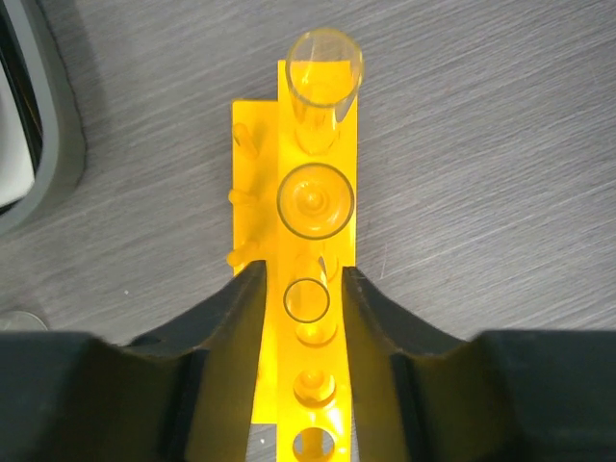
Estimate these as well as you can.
Q1. Find how much deeper the spot at x=320, y=375 is than the spot at x=204, y=325 in this image.
A1. Just about 10.4 centimetres.

Q2. What's the distance to the spot at x=239, y=373 from the camera position?
A2. It's 9.6 centimetres away.

Q3. Estimate how far from the lens the spot at x=332, y=183 is.
A3. That's 16.2 centimetres.

Q4. how far the spot at x=204, y=325 from the spot at x=287, y=271
A4. approx 9.7 centimetres

Q5. Distance between the spot at x=370, y=132 and the spot at x=239, y=373 please
A5. About 21.5 centimetres.

Q6. distance from camera to the spot at x=585, y=323?
A6. It's about 28.5 centimetres away.

Q7. Find the distance between the spot at x=332, y=183 and the spot at x=320, y=375.
A7. They're about 9.7 centimetres apart.

Q8. Along the viewing direction, how far away is the spot at x=370, y=132?
A8. 27.2 centimetres or so.

